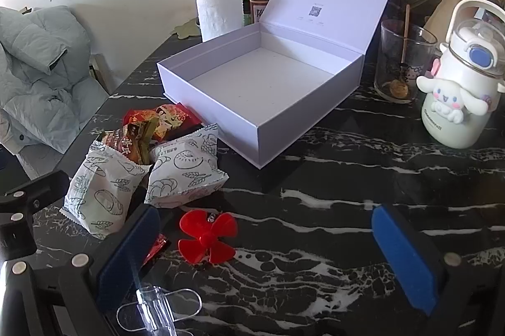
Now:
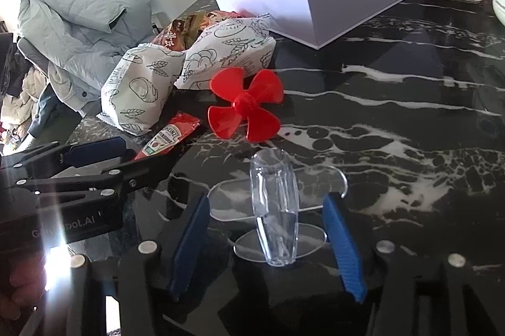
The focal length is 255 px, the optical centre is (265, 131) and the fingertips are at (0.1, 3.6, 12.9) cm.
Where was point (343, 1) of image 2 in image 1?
[286, 125]
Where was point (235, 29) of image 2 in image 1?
[193, 163]
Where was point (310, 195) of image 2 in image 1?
[262, 305]
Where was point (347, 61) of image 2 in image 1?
[285, 185]
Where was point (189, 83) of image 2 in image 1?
[152, 203]
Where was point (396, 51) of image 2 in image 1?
[327, 173]
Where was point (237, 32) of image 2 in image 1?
[196, 166]
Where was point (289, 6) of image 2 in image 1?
[238, 128]
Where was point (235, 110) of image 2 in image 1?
[200, 243]
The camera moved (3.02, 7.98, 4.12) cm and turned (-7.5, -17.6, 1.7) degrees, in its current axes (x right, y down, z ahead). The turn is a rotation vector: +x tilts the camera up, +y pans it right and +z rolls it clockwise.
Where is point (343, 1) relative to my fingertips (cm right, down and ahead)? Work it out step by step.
Same point in image 1: (286, 125)
Lens distortion: too large to triangulate
Depth ~ 21.0 cm
Right of the camera ~ 7.3 cm
Down from the camera ~ -12.2 cm
From the fingertips = (right, down, depth) - fingertips = (7.3, -12.2, 21.0) - (0.1, 3.6, 12.9) = (7.2, -15.8, 8.1) cm
Between the fingers? no
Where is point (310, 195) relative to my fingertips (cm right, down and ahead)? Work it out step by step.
Same point in image 1: (262, 305)
Lens distortion: too large to triangulate
Depth ~ 13.6 cm
Right of the camera ~ 2.5 cm
Down from the camera ~ 3.6 cm
From the fingertips = (right, down, depth) - fingertips = (2.5, 3.6, 13.6) - (0.1, 3.6, 12.9) = (2.4, 0.0, 0.7) cm
Between the fingers? maybe
